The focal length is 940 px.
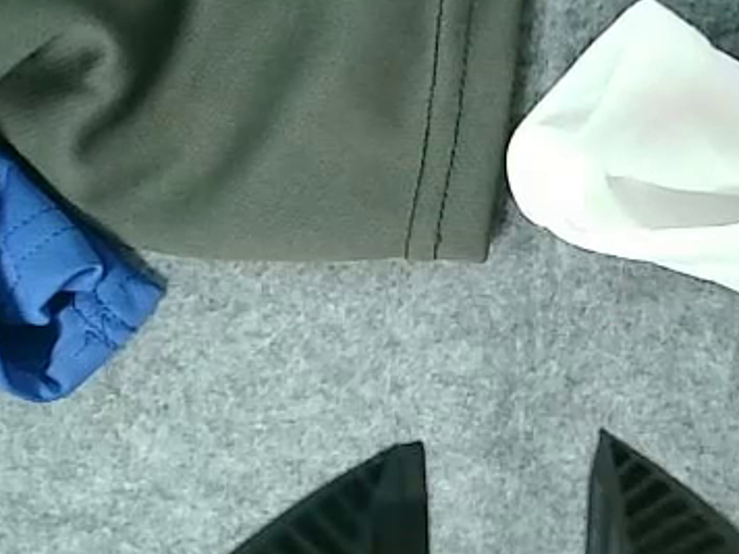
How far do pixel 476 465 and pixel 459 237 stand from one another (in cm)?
6.5

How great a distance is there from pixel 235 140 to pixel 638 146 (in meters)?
0.097

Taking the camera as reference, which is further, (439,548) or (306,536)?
(439,548)

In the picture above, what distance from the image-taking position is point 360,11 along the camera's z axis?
217mm

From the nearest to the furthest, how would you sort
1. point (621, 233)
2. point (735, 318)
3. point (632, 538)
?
point (632, 538), point (621, 233), point (735, 318)

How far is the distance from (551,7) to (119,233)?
0.397ft

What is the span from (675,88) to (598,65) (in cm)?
2.0

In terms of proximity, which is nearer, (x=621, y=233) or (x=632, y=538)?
(x=632, y=538)

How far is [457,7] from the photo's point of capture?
0.698 feet

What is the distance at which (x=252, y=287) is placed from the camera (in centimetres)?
25.1

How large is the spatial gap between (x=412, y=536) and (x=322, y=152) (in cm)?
12.5

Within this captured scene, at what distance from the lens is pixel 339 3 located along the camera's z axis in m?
0.218

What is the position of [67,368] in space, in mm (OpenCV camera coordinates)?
(-77, 24, 252)

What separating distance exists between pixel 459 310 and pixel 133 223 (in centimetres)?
8.5

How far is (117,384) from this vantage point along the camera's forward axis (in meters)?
0.266

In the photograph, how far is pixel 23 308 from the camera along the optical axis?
249mm

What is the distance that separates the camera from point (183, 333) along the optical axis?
0.258 metres

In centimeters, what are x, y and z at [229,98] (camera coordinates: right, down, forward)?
(-3.3, -4.3, 23.3)

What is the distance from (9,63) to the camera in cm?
22.3

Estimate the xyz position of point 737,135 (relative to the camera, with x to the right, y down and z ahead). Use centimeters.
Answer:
(7.7, -3.0, 19.0)

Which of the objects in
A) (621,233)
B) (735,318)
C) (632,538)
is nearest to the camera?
(632,538)

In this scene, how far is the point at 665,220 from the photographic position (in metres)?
0.204

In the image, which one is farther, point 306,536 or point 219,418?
point 219,418
